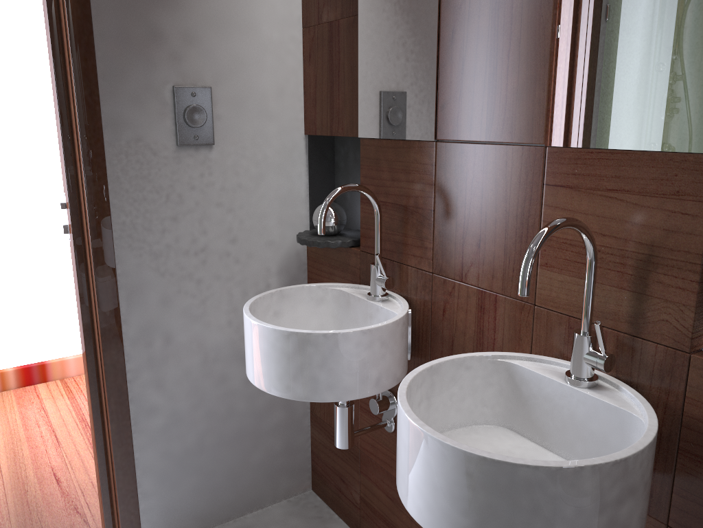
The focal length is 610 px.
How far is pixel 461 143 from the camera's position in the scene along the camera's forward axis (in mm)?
1352

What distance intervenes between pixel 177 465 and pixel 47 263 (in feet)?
5.34

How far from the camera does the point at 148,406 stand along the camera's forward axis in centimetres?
182

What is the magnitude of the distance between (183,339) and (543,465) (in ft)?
4.18

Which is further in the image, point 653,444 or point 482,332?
point 482,332

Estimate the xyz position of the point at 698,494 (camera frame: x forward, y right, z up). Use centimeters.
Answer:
(100, 57, -38)

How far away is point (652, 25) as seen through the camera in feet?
3.15

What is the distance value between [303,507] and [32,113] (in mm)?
2197

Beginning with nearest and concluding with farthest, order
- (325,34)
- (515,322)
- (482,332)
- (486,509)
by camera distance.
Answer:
1. (486,509)
2. (515,322)
3. (482,332)
4. (325,34)

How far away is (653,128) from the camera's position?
980 millimetres

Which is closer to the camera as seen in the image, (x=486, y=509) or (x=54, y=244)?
(x=486, y=509)

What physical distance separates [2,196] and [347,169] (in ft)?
6.18

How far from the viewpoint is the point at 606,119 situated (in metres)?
1.05

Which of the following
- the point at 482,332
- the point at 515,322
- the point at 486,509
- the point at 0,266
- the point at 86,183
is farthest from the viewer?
the point at 0,266

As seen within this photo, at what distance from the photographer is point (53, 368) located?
3.14 metres

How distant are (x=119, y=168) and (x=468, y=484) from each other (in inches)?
49.1

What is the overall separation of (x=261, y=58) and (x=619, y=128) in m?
1.12

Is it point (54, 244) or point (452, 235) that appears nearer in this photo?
point (452, 235)

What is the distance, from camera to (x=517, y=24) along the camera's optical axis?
3.88ft

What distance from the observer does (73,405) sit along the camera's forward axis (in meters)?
2.88

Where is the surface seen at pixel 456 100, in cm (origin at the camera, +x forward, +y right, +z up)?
(135, 23, 36)

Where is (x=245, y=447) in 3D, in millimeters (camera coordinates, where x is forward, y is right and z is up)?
(2036, -355, -614)

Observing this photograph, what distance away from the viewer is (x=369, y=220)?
1.69 meters
